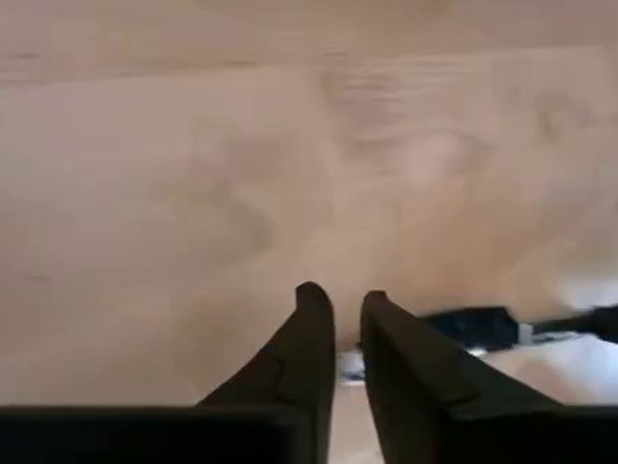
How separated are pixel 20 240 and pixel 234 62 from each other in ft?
0.218

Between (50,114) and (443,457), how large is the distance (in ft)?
0.303

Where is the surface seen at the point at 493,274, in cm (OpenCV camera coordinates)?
(8.0, 1.9, 20.2)

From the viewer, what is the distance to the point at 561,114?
257 millimetres

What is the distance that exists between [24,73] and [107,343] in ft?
0.184

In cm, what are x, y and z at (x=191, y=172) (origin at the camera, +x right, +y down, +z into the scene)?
(-2.8, -1.4, 11.1)

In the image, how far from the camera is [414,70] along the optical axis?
170 millimetres

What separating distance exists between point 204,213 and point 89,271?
30 millimetres

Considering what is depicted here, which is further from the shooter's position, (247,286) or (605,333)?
(605,333)

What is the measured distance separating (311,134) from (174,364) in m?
0.074

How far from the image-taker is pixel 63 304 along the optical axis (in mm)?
92

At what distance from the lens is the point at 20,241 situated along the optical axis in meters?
0.087

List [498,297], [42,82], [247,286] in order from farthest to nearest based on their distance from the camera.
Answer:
[498,297] > [247,286] > [42,82]

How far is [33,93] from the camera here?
8.9 centimetres

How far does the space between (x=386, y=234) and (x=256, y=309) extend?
0.056m

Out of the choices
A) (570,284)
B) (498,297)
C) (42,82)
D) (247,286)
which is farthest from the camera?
(570,284)

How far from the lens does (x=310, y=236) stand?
13.5 centimetres

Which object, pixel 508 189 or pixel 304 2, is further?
pixel 508 189

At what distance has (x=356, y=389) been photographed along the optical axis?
145mm

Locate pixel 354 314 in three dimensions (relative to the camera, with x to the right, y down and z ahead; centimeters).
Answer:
(1.4, 2.6, 14.6)

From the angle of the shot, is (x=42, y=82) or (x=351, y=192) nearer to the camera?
(x=42, y=82)

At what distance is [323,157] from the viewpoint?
139mm

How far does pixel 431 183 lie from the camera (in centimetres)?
17.5
